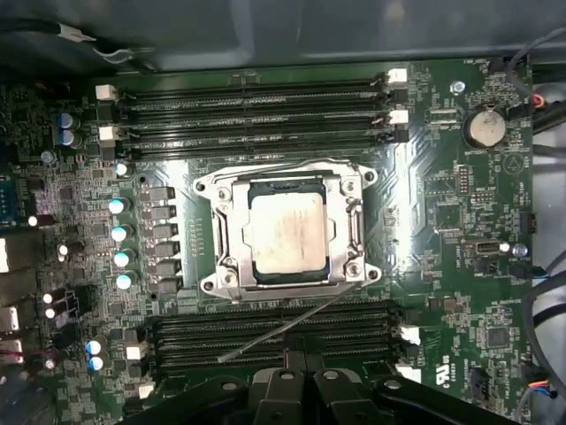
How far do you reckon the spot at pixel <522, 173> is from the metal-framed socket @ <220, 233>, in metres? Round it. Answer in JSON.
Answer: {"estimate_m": 0.18}
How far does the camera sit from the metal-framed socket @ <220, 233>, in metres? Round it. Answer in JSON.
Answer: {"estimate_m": 0.20}
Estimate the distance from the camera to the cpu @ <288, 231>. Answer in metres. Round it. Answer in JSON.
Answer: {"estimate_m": 0.19}
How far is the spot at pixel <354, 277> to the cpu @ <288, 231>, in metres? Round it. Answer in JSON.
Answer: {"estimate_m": 0.05}
